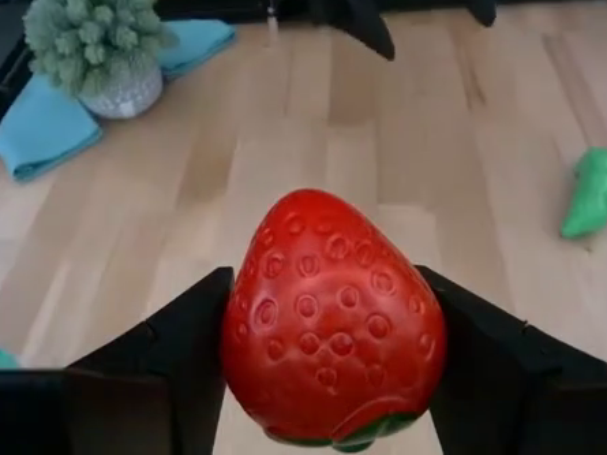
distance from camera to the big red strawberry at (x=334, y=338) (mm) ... 71
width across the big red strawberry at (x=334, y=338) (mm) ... 41
